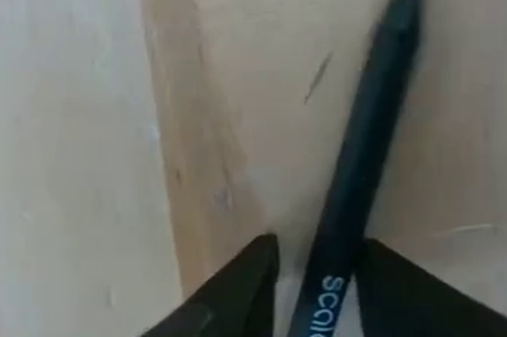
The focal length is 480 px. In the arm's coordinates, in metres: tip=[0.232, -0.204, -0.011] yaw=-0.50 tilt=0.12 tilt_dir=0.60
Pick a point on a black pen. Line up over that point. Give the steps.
Black pen: pixel (354, 202)
Spot straight below the gripper: (314, 259)
Gap right in the image ≈ 0.006 m
Gap up in the image ≈ 0.017 m
Image right, in the arm's axes = (cos(yaw), sin(yaw)) = (cos(-0.50), sin(-0.50)) = (0.878, -0.479)
Image up, in the arm's axes = (-sin(yaw), cos(yaw)) = (0.479, 0.878)
Move = gap right × image right + gap up × image up = 0.006 × (0.878, -0.479) + 0.017 × (0.479, 0.878) = (0.013, 0.012) m
New position = tip + move = (0.232, -0.204) + (0.013, 0.012) = (0.245, -0.192) m
Distance to move = √(0.013² + 0.012²) = 0.018 m
Lined up to begin with (within 0.02 m)? 0.018 < 0.02, so yes
